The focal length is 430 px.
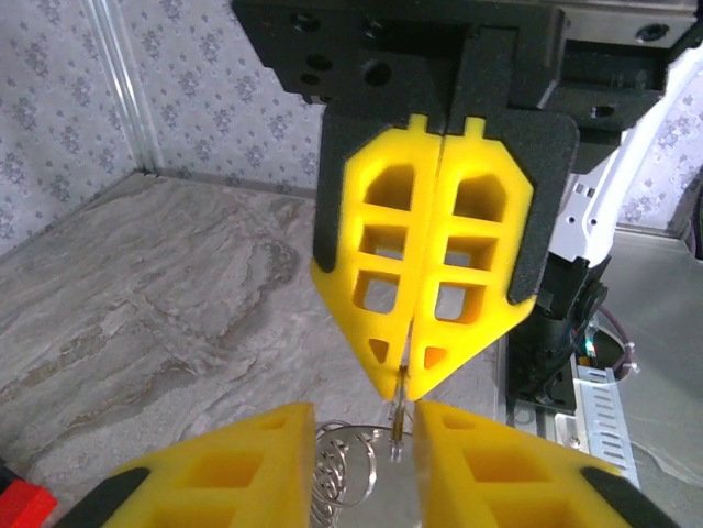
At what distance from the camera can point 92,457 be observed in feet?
1.324

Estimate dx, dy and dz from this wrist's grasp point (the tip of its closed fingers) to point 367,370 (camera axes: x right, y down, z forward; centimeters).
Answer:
(0.1, -1.0, 0.9)

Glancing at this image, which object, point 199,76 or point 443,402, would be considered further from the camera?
point 199,76

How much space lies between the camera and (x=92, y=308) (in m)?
0.557

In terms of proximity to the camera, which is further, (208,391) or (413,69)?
(208,391)

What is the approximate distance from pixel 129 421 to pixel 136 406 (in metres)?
0.018

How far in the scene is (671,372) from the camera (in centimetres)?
48.8

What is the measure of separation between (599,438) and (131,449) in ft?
1.503

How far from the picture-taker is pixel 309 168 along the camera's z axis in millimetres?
840

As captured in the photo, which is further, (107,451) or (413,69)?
(107,451)

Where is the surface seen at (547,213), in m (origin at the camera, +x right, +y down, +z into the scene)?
(0.039, -0.010, 0.088)

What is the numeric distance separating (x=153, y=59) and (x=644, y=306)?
0.902 meters

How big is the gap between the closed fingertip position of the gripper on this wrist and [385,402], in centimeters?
37.9

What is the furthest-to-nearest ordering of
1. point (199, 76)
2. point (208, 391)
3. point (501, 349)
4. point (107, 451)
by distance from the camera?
point (199, 76) > point (501, 349) > point (208, 391) > point (107, 451)

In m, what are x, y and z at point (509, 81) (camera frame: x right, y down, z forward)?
(0.030, -0.036, 0.084)

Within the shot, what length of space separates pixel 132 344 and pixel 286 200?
1.208ft

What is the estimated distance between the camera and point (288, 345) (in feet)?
1.687

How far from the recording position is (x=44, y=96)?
2.249 ft

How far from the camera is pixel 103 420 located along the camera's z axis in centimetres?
43.3

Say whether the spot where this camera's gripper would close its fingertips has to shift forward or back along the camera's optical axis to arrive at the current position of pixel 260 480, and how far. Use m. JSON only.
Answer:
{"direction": "back", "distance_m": 0.031}

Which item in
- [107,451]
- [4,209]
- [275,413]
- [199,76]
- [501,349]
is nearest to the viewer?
[275,413]

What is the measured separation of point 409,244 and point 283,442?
0.046 m

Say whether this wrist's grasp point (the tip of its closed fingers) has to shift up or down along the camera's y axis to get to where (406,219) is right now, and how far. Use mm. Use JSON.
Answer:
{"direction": "up", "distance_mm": 45}

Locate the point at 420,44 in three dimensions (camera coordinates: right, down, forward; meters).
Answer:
(0.014, -0.048, 0.093)

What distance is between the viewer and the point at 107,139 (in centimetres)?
82.0

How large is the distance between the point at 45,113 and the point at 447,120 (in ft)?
2.718

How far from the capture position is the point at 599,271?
41.7 cm
